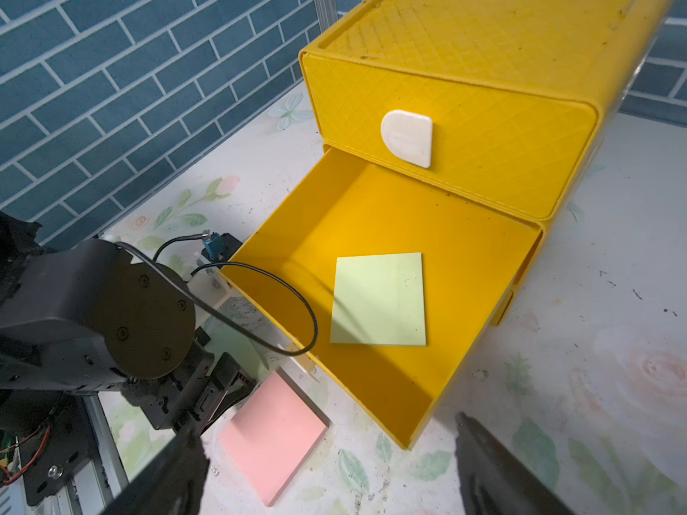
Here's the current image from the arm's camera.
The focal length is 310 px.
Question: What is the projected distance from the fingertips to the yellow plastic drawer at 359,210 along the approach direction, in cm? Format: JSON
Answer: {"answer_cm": 24.5}

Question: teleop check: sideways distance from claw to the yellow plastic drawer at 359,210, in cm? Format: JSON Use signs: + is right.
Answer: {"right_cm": 3.7}

